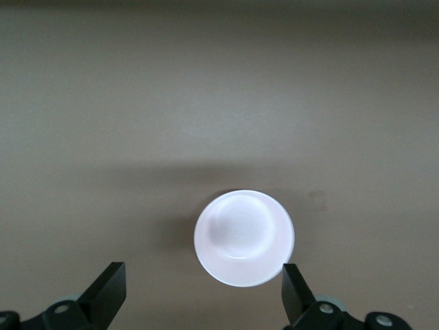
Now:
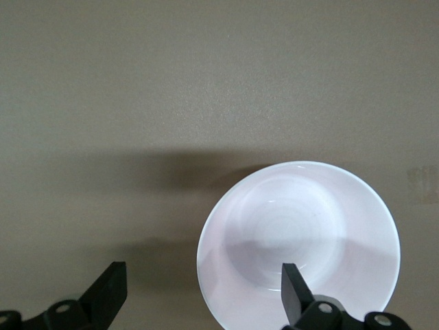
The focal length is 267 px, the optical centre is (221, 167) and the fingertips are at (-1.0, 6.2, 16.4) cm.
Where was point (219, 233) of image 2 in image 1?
[206, 224]
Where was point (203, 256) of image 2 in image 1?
[198, 236]
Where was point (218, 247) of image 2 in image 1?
[205, 231]
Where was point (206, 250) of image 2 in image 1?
[199, 234]
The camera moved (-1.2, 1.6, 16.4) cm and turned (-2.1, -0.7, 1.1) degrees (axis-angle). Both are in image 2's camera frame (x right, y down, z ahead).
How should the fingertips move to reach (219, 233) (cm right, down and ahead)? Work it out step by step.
In image 1: (206, 224)
Lens distortion: small
With the camera's turn undone = (206, 224) rotated by (2.1, 0.7, -1.1) degrees = (210, 214)
Shift in y = 214 - 233 = -19 px
Pixels from centre = 214 - 167 = 47 px
Depth = (focal length * move down - pixels from centre * move ahead) / shift = (267 * 1.6 - 47 * 16.4) / (-19) = (427.2 - 770.8) / (-19) = -343.6 / (-19) = 18.1 cm
Right of the camera = (x - centre x) * depth / focal length = (219 - 221) * 18.1 / 267 = -0.1 cm
Down from the camera = (y - centre y) * depth / focal length = (233 - 167) * 18.1 / 267 = 4.5 cm
From the fingertips = (right, down, depth) - fingertips = (-0.1, 4.5, 18.1) - (-1.0, 6.2, 16.4) = (0.9, -1.7, 1.7) cm
If I closed now, would that point be between the fingertips? no
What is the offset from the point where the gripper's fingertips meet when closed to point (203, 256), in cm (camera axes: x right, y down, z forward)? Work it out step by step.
In image 1: (198, 236)
Lens distortion: small
With the camera's turn undone = (198, 236) rotated by (2.1, 0.7, -1.1) degrees = (203, 226)
Shift in y = 226 - 256 = -30 px
Pixels from centre = 226 - 167 = 59 px
Depth = (focal length * move down - pixels from centre * move ahead) / shift = (267 * 1.6 - 59 * 16.4) / (-30) = (427.2 - 967.6) / (-30) = -540.4 / (-30) = 18.0 cm
Right of the camera = (x - centre x) * depth / focal length = (203 - 221) * 18.0 / 267 = -1.2 cm
Down from the camera = (y - centre y) * depth / focal length = (256 - 167) * 18.0 / 267 = 6.0 cm
From the fingertips = (right, down, depth) - fingertips = (-1.2, 6.0, 18.0) - (-1.0, 6.2, 16.4) = (-0.2, -0.2, 1.6) cm
If I closed now, would that point be between the fingertips? no
